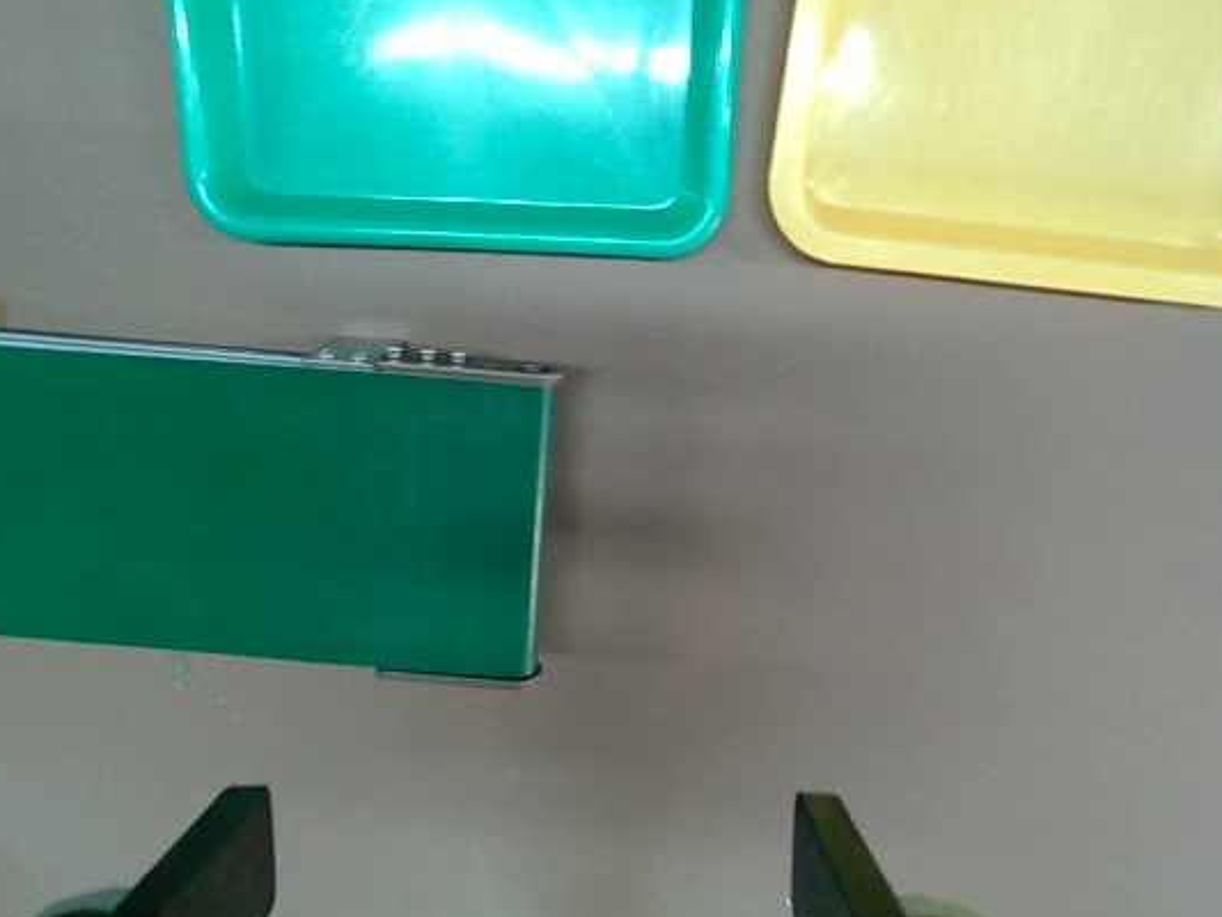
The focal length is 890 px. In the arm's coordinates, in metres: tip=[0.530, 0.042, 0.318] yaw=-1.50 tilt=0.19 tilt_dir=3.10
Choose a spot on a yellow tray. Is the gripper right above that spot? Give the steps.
Yellow tray: pixel (1090, 115)
Spot straight below the gripper: (584, 420)
Error right in the picture ~ 0.242 m
Error up in the picture ~ 0.147 m
Picture right, in the arm's axes = (cos(yaw), sin(yaw)) = (cos(-1.50), sin(-1.50)) = (0.071, -0.997)
Picture up, in the arm's axes = (-sin(yaw), cos(yaw)) = (0.997, 0.071)
Move = error right * picture right + error up * picture up = 0.242 * (0.071, -0.997) + 0.147 * (0.997, 0.071) = (0.164, -0.231) m
New position = tip + move = (0.530, 0.042) + (0.164, -0.231) = (0.694, -0.189) m
Length of the move = sqrt(0.164**2 + (-0.231)**2) = 0.283 m
Lined up (within 0.02 m)? 0.283 >= 0.02, so no
